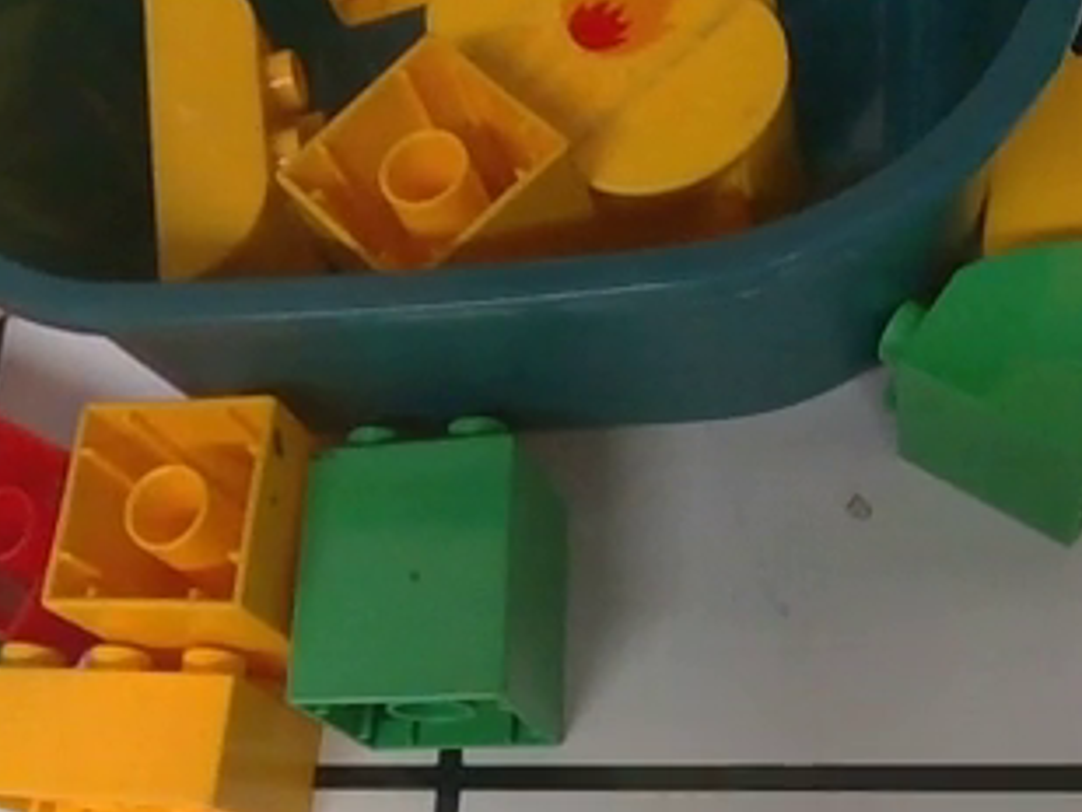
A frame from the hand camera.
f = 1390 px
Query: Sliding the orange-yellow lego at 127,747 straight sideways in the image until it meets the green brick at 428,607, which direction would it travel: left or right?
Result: Right
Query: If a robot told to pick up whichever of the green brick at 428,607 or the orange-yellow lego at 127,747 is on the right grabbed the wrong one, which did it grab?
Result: The orange-yellow lego
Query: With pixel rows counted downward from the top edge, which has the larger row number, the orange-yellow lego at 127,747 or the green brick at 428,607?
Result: The orange-yellow lego
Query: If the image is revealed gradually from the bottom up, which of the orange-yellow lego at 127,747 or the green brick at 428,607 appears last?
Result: The green brick
